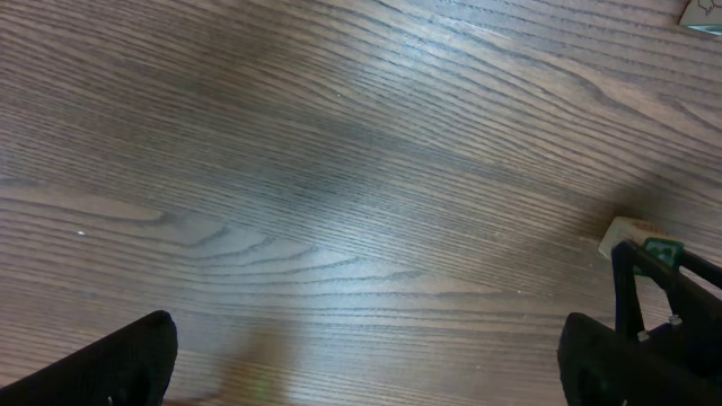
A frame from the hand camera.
The picture puts the point at (x=251, y=367) at a depth of 30.3 centimetres.
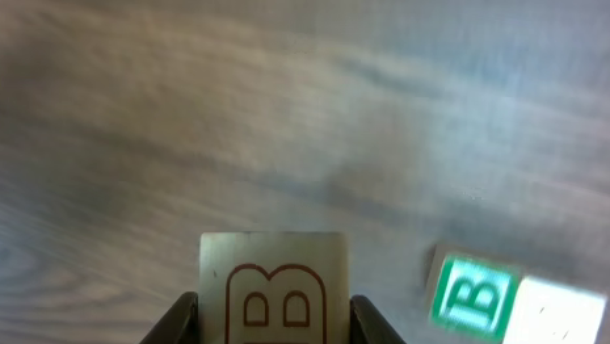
The picture puts the point at (x=396, y=246) at a depth of 21.5 centimetres.
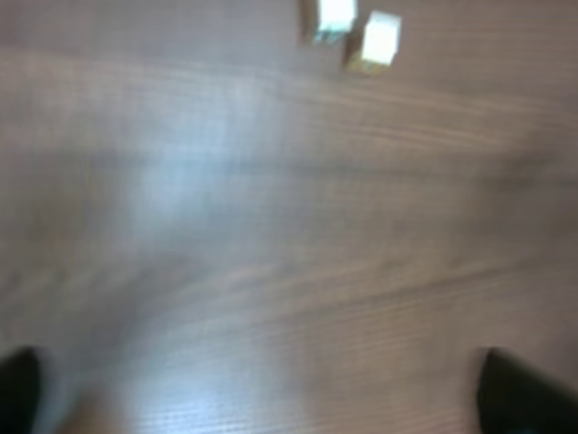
The picture puts the point at (x=390, y=266) at a depth of 41.6 centimetres.
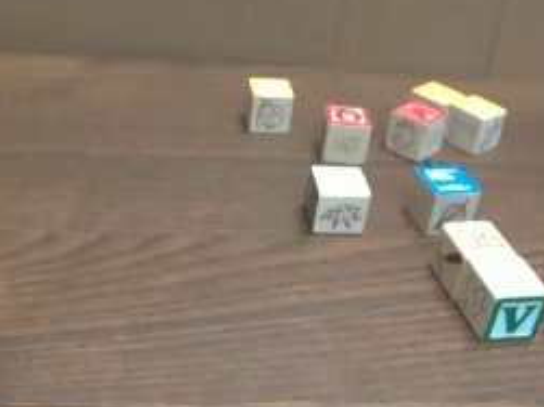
The picture puts the point at (x=5, y=115) at a depth of 48.6 centimetres.
